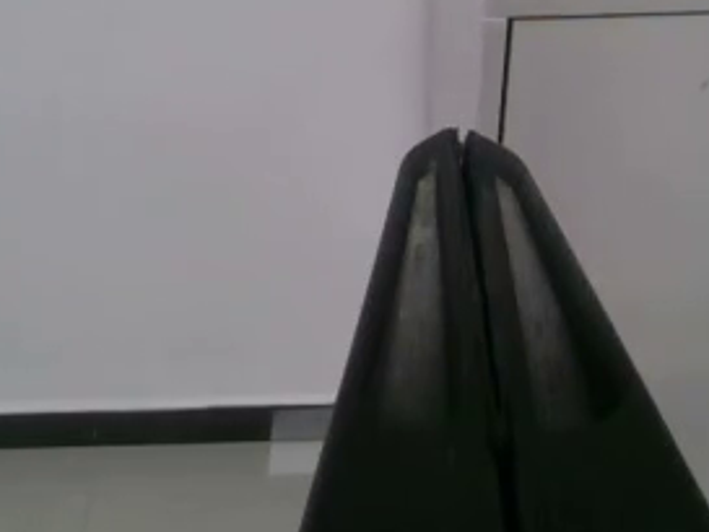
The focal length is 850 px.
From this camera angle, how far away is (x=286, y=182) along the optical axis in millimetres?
642

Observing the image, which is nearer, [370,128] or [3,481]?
[370,128]

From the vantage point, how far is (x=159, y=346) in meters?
0.790

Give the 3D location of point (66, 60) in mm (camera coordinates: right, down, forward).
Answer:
(-194, -138, 562)

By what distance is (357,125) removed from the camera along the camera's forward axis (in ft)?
1.975

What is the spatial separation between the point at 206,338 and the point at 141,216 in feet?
0.522

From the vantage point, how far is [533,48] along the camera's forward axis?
0.887 feet

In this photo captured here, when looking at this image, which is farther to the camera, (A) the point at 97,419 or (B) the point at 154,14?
(A) the point at 97,419

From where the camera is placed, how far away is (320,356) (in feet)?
2.641

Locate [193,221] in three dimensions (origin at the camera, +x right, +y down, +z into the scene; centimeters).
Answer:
(-12.8, -3.6, 67.1)

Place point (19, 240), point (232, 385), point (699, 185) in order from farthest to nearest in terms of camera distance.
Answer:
point (232, 385) → point (19, 240) → point (699, 185)

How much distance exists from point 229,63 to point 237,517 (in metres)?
0.476

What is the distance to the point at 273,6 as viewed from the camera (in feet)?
1.760

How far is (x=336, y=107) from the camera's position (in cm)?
59.1

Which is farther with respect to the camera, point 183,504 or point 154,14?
point 183,504

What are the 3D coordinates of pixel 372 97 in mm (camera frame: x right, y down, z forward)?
(12, -119, 583)

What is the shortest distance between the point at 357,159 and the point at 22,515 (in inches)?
20.24

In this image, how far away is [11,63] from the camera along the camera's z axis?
1.845 feet

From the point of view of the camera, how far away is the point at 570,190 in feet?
1.050

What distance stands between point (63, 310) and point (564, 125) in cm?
56.9

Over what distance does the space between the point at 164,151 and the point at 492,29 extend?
15.70 inches

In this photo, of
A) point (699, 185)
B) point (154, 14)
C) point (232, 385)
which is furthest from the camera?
point (232, 385)

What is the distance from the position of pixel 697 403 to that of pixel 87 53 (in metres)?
0.434
